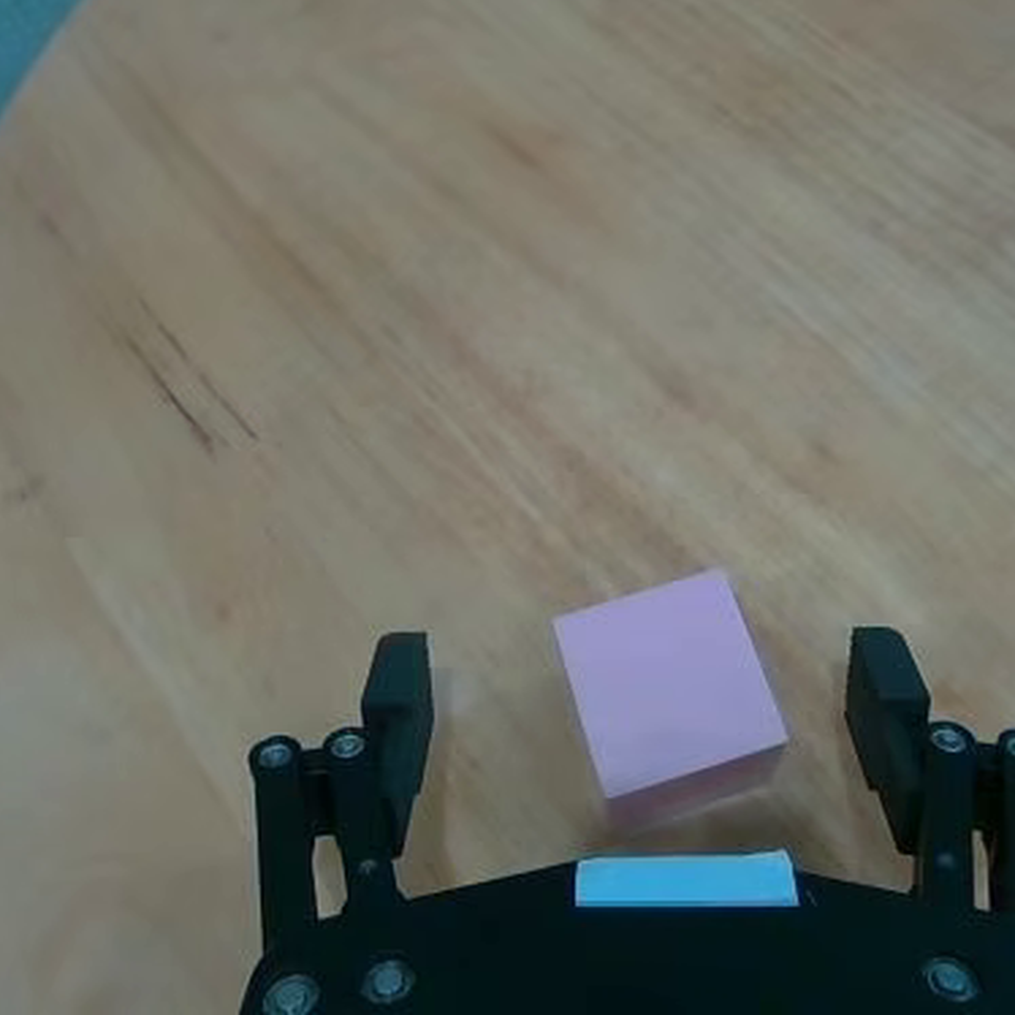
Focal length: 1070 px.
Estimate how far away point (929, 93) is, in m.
0.269
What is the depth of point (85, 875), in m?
0.182
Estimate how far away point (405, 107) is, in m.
0.278
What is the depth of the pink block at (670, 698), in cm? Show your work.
True size ~ 2.9 cm
Edge pixels: (584, 727), (762, 668)
Apparent size = sqrt((762 - 584)**2 + (727 - 668)**2) = 188 px
Distance from the camera = focal length * true size / apparent size = 1070 * 2.9 / 188 = 16.5 cm
